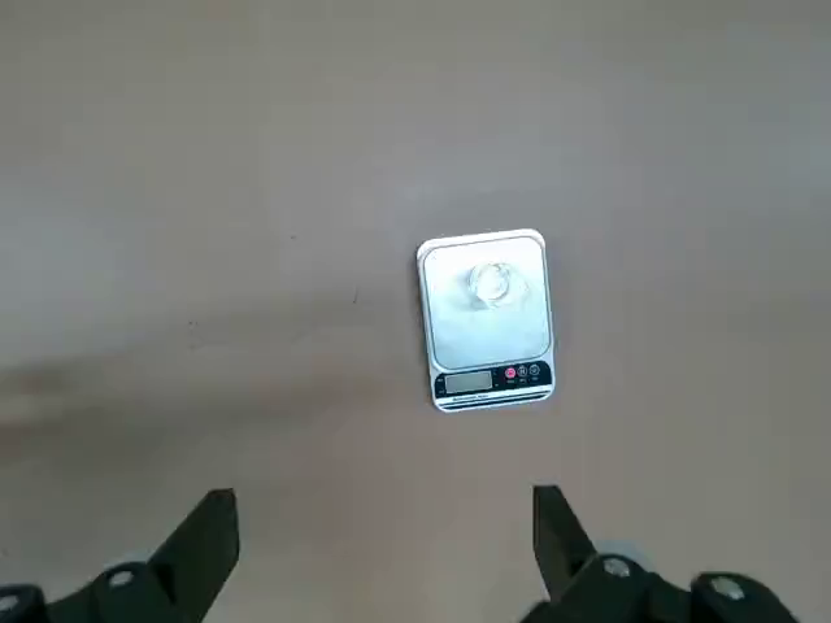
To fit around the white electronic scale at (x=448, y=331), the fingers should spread 14.7 cm.
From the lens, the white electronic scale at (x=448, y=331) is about 57.0 cm away.
